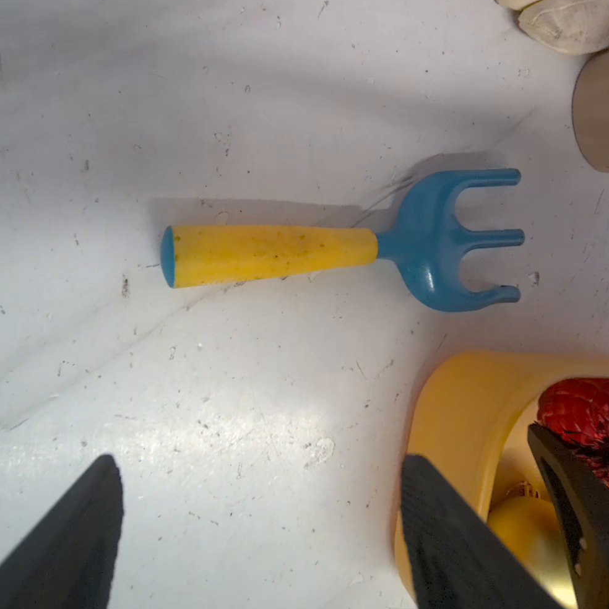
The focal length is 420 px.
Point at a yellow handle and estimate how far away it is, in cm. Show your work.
Pixel: (216, 252)
Edge pixels: (270, 226), (270, 277)
Size in pixels = 277 - 226 = 51 px
Physical size ≈ 2.2 cm
Distance = focal length × physical size / size in pixels = 420 × 2.2 / 51 = 18.1 cm
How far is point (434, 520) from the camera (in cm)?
7.7
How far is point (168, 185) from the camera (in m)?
0.191
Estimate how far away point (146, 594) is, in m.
0.202
